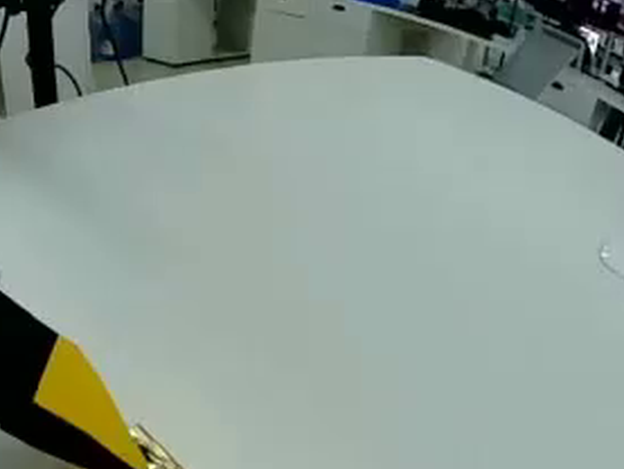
### Say which is nearer to the lens: the spot at (152, 86) or the spot at (255, 75).
the spot at (152, 86)

### How far is the spot at (607, 375) from me, looking through this camera?
8 inches

### depth check: the spot at (323, 319) beyond the spot at (390, 7)?
nope

### Judging from the image, how far is the spot at (255, 75) from the spot at (390, 7)?
85 inches

### For this image, is the spot at (523, 379) less than 10 inches away from the camera?
yep

### Is the spot at (363, 350) out past 4.8 inches from the camera?
yep

### What's the straight distance from the spot at (523, 379) over to the spot at (323, 319)?
4 inches

### What's the straight distance from the spot at (363, 350) over to the spot at (152, 86)?
15 inches

